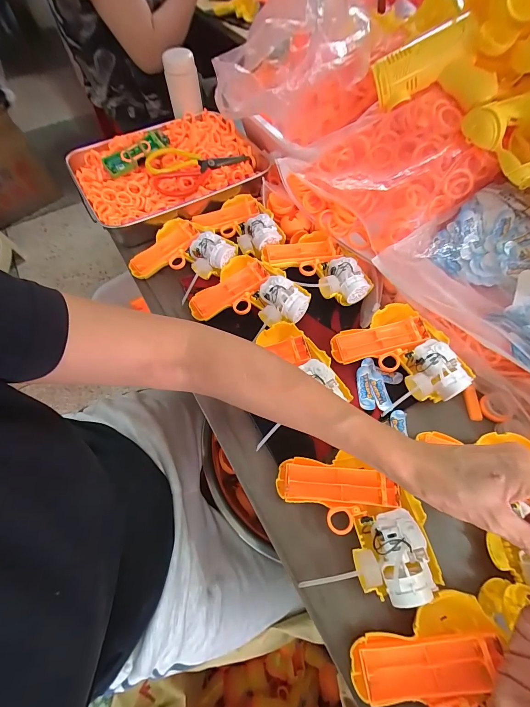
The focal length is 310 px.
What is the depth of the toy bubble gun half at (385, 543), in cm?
29.5
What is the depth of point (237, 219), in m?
0.48
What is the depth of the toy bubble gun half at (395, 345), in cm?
37.9
